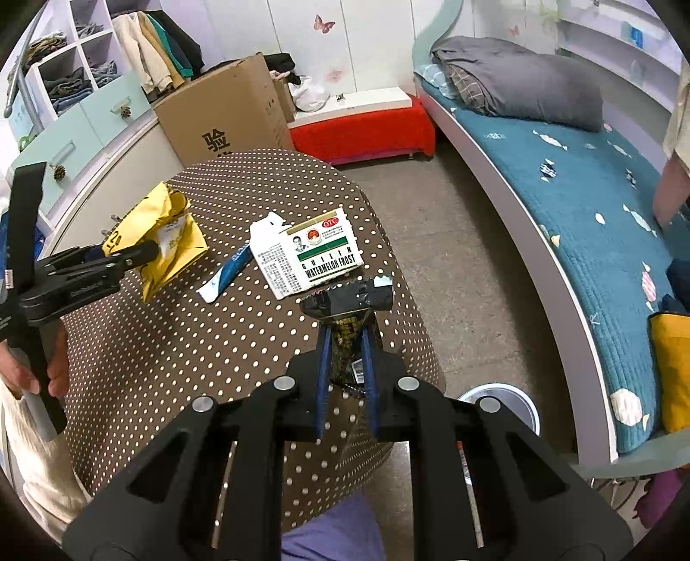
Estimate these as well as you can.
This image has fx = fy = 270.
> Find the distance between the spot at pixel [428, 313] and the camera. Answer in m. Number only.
0.908
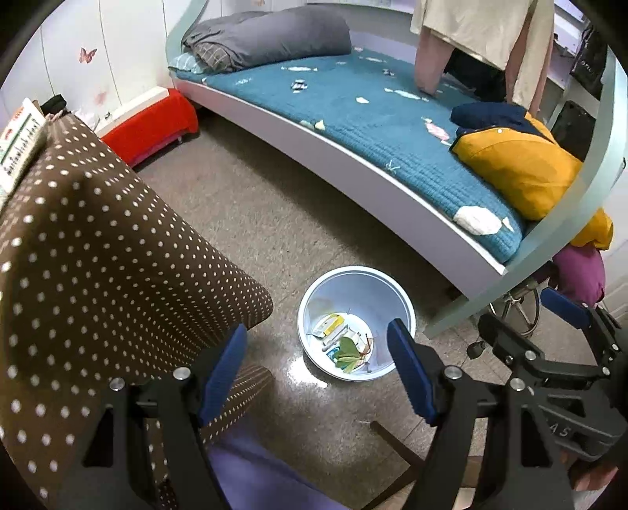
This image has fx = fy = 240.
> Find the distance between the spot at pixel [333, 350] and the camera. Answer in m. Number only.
0.658
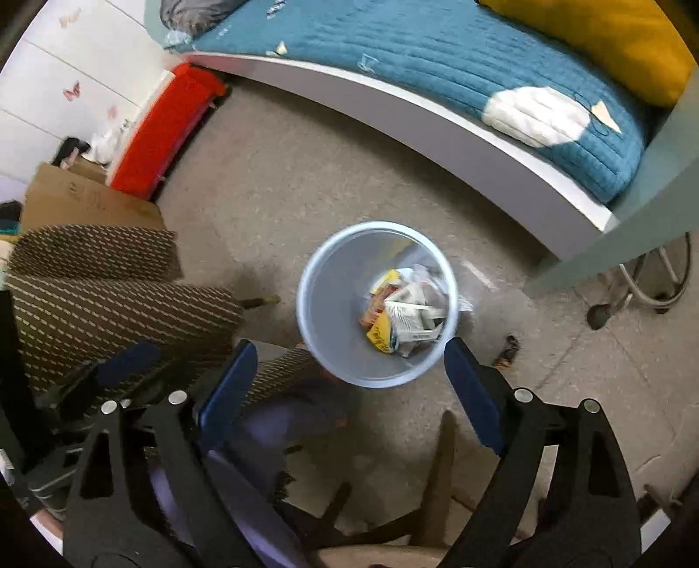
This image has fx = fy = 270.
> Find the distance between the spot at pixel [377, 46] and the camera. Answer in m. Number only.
0.254
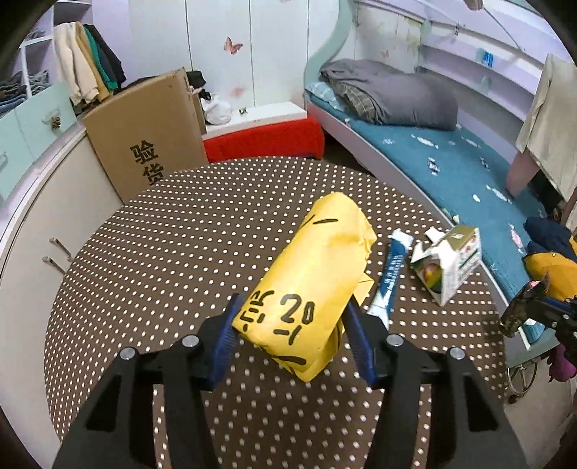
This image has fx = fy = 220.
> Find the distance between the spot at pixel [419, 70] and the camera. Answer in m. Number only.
1.370
